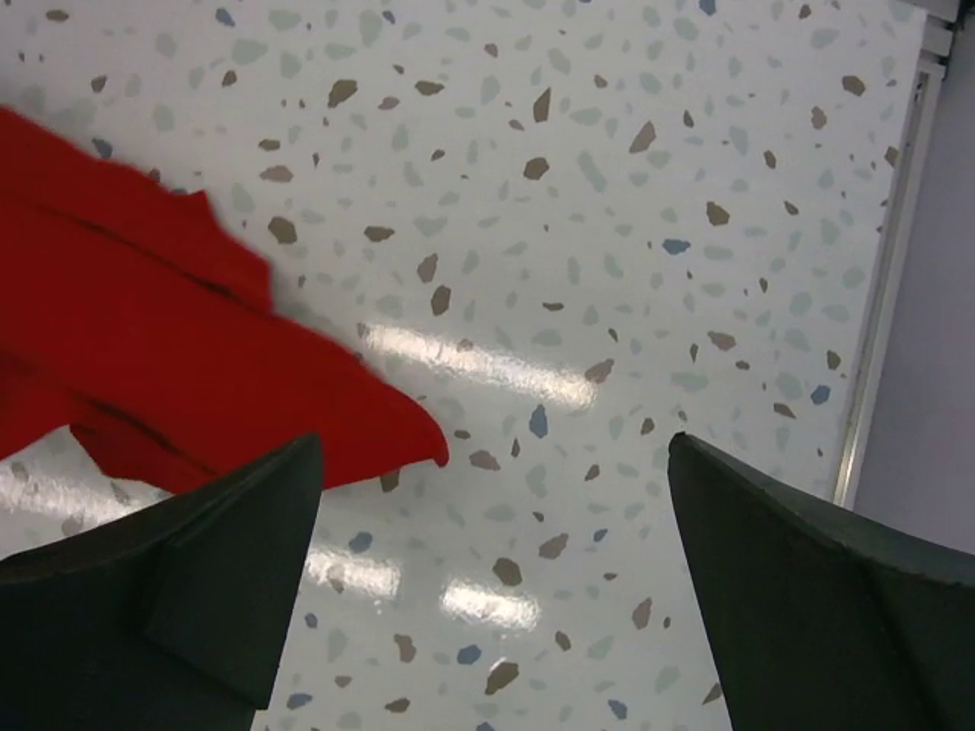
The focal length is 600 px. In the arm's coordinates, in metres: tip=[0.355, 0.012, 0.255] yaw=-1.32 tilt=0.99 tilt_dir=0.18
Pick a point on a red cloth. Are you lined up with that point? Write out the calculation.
Red cloth: at (143, 338)
Where the gripper would land if lowered vertically: (462, 443)
Gap right in the picture ≈ -0.201 m
Gap up in the picture ≈ 0.066 m
Picture right, in the arm's axes = (cos(yaw), sin(yaw)) = (cos(-1.32), sin(-1.32)) = (0.248, -0.969)
Picture up, in the arm's axes = (-sin(yaw), cos(yaw)) = (0.969, 0.248)
Move = gap right × picture right + gap up × picture up = -0.201 × (0.248, -0.969) + 0.066 × (0.969, 0.248) = (0.014, 0.211) m
Goal = tip + move = (0.355, 0.012) + (0.014, 0.211) = (0.369, 0.223) m
Distance to move = √(0.014² + 0.211²) = 0.211 m
Lined up (within 0.02 m)? 0.211 ≥ 0.02, so no
